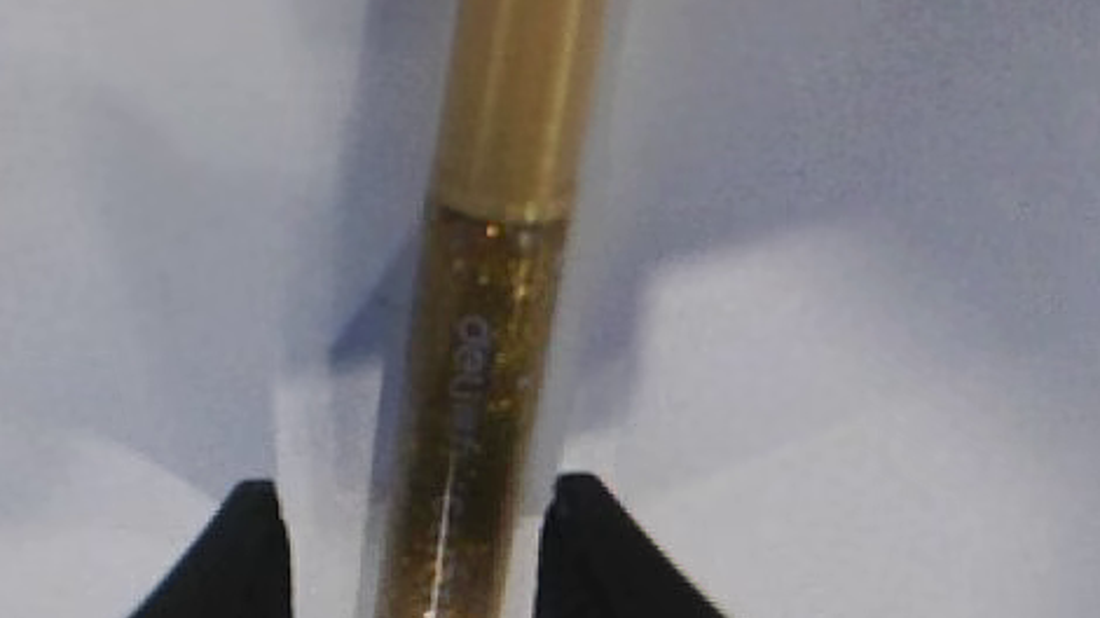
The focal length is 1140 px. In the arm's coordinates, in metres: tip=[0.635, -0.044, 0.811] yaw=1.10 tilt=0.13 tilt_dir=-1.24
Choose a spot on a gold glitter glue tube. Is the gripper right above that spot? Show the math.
Gold glitter glue tube: at (473, 452)
Going straight down, the gripper lands at: (407, 491)
Error right in the image ≈ 0.006 m
Error up in the image ≈ 0.005 m
Image right, in the arm's axes = (cos(yaw), sin(yaw)) = (cos(1.10), sin(1.10)) = (0.454, 0.891)
Image up, in the arm's axes = (-sin(yaw), cos(yaw)) = (-0.891, 0.454)
Move = error right × image right + error up × image up = 0.006 × (0.454, 0.891) + 0.005 × (-0.891, 0.454) = (-0.002, 0.008) m
Target = tip + move = (0.635, -0.044) + (-0.002, 0.008) = (0.633, -0.036) m
Length of the move = √((-0.002)² + 0.008²) = 0.008 m
Lined up (within 0.02 m)? 0.008 < 0.02, so yes
